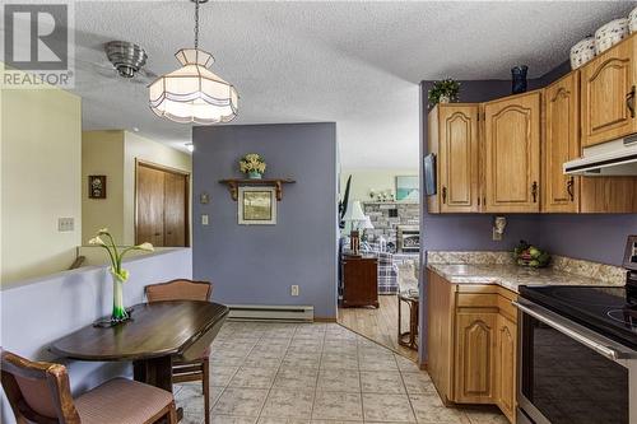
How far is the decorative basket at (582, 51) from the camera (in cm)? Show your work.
Endpoints: (593, 36), (571, 69)
Actual span ≈ 21.1 cm
Span in the image = √((593 − 571)² + (69 − 36)²) = 40 px
Focal length ≈ 350 px
Distance = focal length × actual span / span in the image = 350 × 21.1 / 40 = 184.6 cm
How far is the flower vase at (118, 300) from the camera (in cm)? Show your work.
Endpoints: (120, 277), (119, 322)
Actual span ≈ 22.6 cm
Span in the image = √((120 − 119)² + (322 − 277)²) = 45 px
Distance = focal length × actual span / span in the image = 350 × 22.6 / 45 = 175.8 cm
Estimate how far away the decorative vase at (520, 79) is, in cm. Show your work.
Endpoints: (519, 65), (519, 93)
Actual span ≈ 19.4 cm
Span in the image = 93 − 65 = 28 px
Distance = focal length × actual span / span in the image = 350 × 19.4 / 28 = 242.5 cm
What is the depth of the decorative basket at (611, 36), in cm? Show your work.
Endpoints: (594, 44), (627, 24)
Actual span ≈ 18.5 cm
Span in the image = √((627 − 594)² + (44 − 24)²) = 39 px
Distance = focal length × actual span / span in the image = 350 × 18.5 / 39 = 166.0 cm
